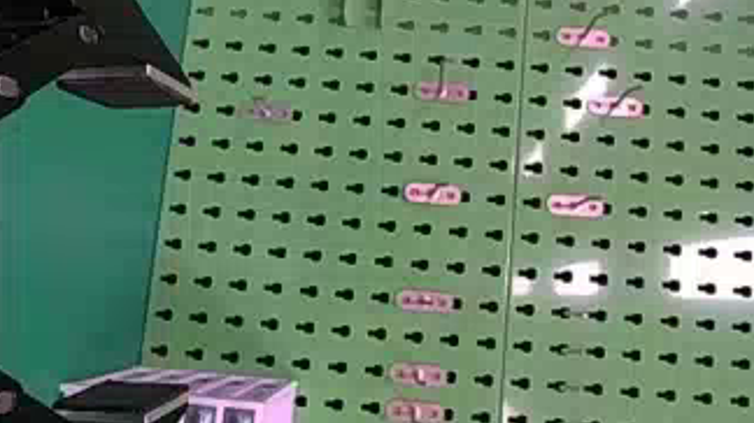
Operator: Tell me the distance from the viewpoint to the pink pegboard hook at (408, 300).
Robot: 70.1 cm
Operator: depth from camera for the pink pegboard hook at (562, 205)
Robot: 70.7 cm
